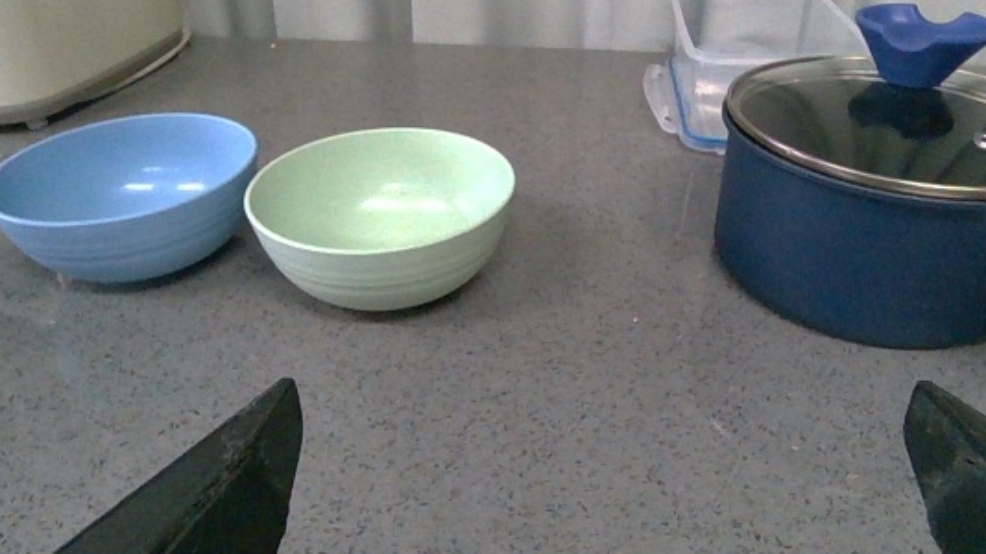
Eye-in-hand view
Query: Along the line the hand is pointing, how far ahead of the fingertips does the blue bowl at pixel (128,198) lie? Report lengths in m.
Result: 0.317 m.
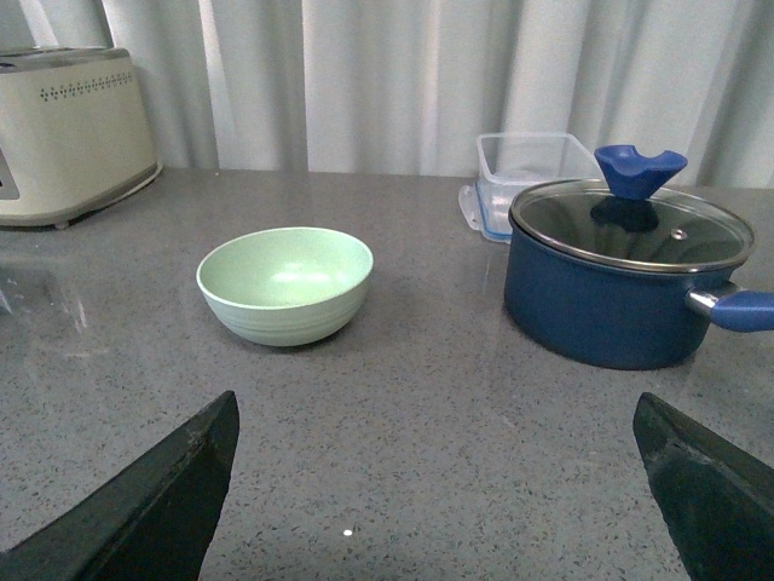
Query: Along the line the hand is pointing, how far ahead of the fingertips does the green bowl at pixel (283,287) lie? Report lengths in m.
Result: 0.300 m.
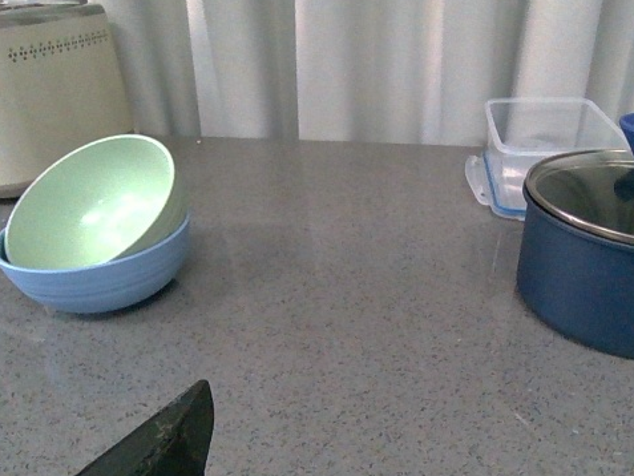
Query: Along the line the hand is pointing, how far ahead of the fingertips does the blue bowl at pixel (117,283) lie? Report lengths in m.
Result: 0.230 m.
